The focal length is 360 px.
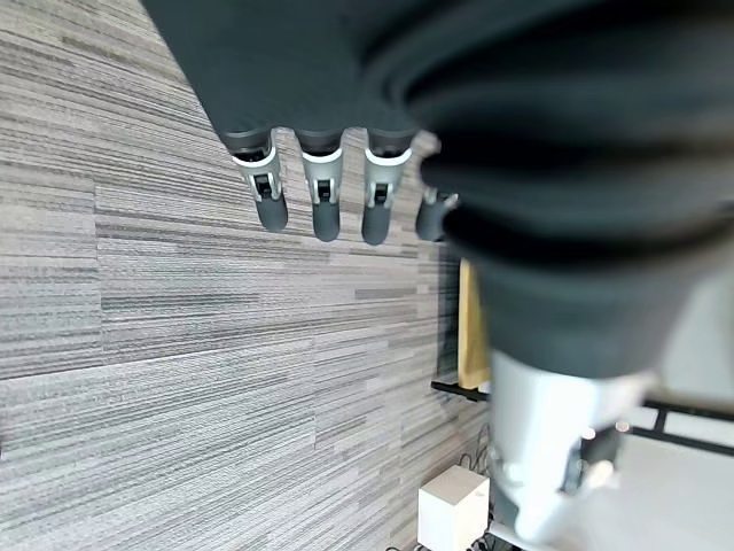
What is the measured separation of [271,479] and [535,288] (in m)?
0.86

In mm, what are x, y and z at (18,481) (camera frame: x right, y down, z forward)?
(-475, 246, 469)

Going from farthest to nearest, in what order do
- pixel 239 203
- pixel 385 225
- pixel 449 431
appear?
1. pixel 449 431
2. pixel 239 203
3. pixel 385 225

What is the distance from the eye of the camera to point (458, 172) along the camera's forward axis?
6.2 cm

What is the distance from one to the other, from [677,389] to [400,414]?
823mm

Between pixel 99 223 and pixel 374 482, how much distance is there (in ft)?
3.04

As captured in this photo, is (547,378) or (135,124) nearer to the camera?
(547,378)

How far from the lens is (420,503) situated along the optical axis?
4.074 feet

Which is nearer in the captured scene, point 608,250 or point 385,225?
point 608,250

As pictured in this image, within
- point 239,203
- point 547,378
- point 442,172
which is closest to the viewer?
point 442,172

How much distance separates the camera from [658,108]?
4.3 cm

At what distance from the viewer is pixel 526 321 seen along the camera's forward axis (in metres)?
0.08

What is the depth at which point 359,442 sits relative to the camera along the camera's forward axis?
3.219 ft

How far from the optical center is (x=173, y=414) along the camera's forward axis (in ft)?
2.04

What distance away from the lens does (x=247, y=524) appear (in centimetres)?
75.0

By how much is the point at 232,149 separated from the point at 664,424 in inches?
55.64

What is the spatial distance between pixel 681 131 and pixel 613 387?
0.222 ft

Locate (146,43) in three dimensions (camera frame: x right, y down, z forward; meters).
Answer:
(-0.347, -0.387, 0.539)

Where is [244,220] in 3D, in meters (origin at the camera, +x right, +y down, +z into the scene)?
(-0.252, -0.149, 0.693)

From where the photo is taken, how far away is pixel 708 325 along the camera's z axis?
1004 millimetres

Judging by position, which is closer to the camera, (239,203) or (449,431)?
(239,203)

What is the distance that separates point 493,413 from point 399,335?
38.14 inches

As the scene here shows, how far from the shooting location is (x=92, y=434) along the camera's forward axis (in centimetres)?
53.2
